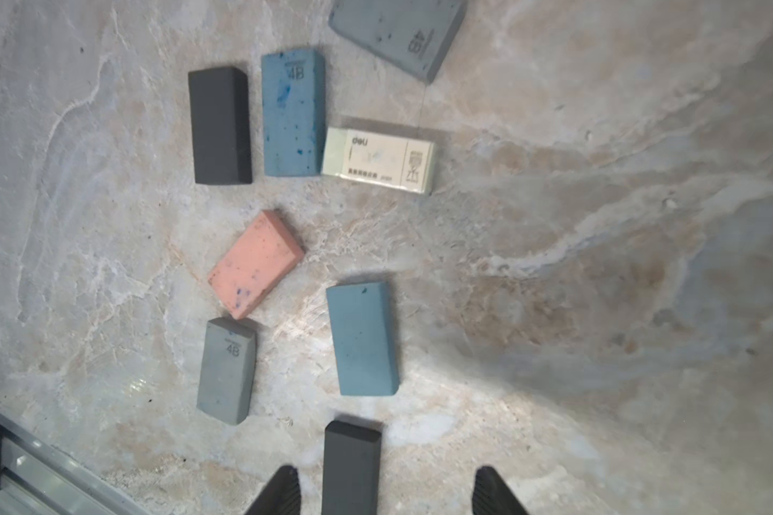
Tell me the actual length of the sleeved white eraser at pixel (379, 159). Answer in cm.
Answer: Approx. 4.4 cm
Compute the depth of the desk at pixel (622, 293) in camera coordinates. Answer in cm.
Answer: Approx. 12.7 cm
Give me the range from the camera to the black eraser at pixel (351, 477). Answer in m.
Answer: Approx. 0.161 m
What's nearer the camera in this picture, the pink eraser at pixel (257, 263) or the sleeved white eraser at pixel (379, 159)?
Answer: The sleeved white eraser
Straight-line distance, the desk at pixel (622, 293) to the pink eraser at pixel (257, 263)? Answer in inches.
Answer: Approx. 5.7 in
